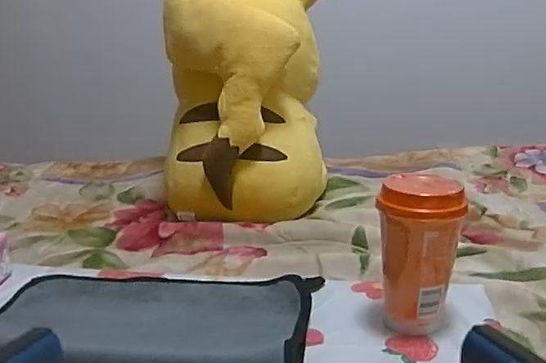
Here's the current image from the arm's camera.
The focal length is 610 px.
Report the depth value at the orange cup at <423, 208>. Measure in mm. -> 496 millimeters.
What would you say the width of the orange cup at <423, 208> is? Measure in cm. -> 6.6 centimeters.
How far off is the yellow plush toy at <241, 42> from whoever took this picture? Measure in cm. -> 80.1 centimeters.
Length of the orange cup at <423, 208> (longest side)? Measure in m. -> 0.146 meters.
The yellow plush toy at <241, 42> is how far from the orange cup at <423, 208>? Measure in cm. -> 40.8 centimeters.
